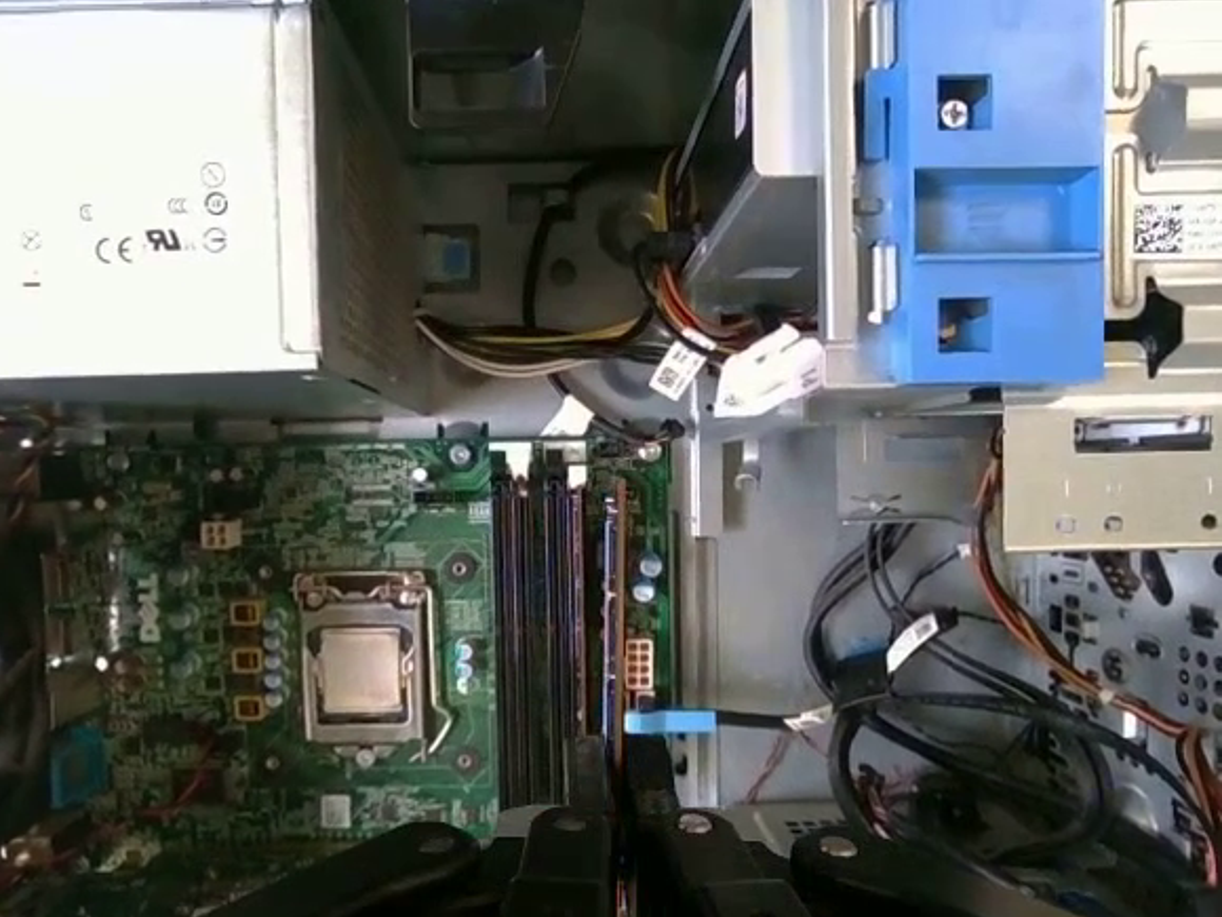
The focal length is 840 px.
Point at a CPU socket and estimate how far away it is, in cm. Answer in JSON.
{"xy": [367, 622], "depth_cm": 31.7}
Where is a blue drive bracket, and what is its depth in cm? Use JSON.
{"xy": [980, 201], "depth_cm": 16.7}
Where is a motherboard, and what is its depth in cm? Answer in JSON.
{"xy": [329, 644], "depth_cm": 31.7}
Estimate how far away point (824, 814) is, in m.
0.330
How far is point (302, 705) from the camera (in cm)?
32.1
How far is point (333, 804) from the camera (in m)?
0.325
